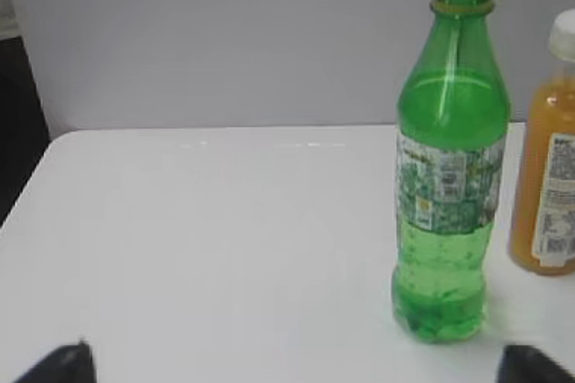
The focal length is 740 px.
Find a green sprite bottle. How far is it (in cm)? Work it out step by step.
Pixel: (453, 103)
Endpoints: (398, 152), (501, 156)
Apparent size = √((501 - 398)² + (156 - 152)²) = 103 px
True size ≈ 5.5 cm
Distance = focal length × true size / apparent size = 740 × 5.5 / 103 = 39.5 cm
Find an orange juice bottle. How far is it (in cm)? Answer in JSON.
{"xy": [574, 106], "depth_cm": 46.1}
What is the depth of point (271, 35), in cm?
66.1
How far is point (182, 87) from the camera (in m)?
0.701
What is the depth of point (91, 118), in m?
0.731
